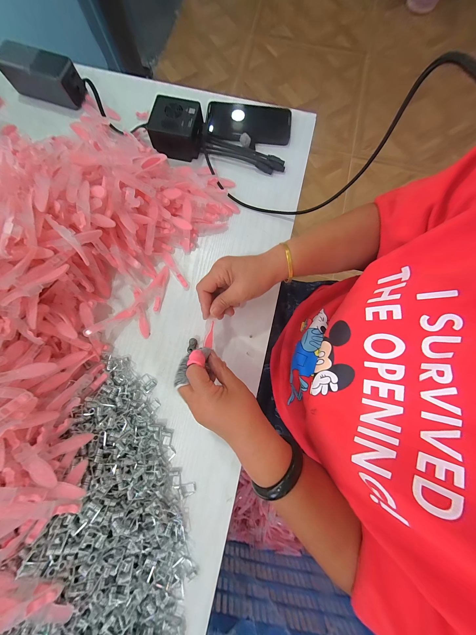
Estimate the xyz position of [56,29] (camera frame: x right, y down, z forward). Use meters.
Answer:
(-0.900, -1.431, 1.046)

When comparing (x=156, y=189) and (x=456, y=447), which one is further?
(x=156, y=189)

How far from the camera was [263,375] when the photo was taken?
0.519 meters

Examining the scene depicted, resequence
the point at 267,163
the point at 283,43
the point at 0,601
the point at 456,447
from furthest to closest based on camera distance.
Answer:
1. the point at 283,43
2. the point at 267,163
3. the point at 0,601
4. the point at 456,447

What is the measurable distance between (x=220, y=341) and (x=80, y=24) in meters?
1.768

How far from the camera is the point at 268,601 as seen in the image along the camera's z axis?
629 mm

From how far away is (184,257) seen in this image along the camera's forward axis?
0.355m

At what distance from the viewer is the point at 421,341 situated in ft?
0.636

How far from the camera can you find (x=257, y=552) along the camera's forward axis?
78.4 cm

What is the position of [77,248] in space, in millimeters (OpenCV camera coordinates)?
(-199, -86, 262)

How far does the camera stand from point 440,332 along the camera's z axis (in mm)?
183

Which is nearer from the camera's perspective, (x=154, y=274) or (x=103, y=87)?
(x=154, y=274)

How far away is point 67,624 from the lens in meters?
0.220

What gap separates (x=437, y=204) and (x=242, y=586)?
41.69 inches

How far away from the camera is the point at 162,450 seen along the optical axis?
30.4 centimetres

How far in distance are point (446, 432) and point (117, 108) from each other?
2.202ft

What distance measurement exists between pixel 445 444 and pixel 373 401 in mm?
58

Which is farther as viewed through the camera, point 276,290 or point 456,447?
point 276,290

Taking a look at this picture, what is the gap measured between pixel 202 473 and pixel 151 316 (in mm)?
245

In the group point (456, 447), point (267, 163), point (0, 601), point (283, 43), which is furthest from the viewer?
point (283, 43)

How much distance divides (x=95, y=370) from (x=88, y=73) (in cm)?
54.6

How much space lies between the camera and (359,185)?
1.452 metres

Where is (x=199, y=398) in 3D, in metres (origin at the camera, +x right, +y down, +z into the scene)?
(-0.043, 0.089, 0.233)
